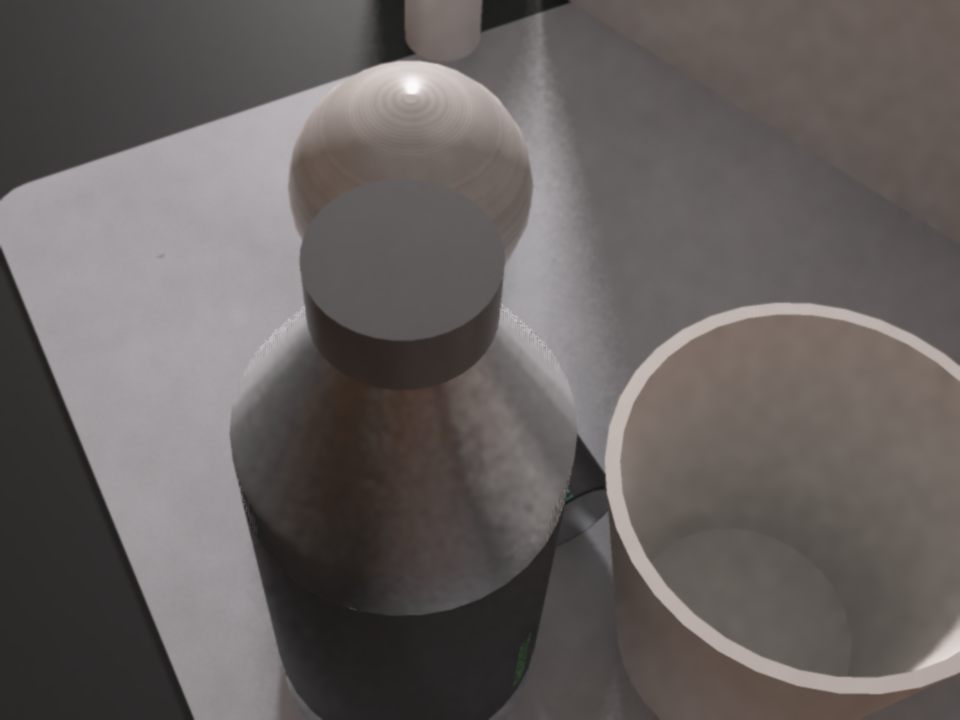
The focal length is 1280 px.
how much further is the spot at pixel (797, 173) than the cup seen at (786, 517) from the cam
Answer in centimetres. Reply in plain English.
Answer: It's 8.3 centimeters deeper.
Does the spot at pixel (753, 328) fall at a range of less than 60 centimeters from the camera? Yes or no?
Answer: Yes
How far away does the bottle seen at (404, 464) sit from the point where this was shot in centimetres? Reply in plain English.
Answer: About 19.9 centimeters from the camera.
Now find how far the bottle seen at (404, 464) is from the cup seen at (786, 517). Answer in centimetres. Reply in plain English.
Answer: ~15.3 centimeters
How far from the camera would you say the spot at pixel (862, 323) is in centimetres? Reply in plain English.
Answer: It's about 27.2 centimeters away.
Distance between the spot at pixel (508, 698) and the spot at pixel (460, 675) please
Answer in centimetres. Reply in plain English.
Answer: Around 4.1 centimeters, point to point.
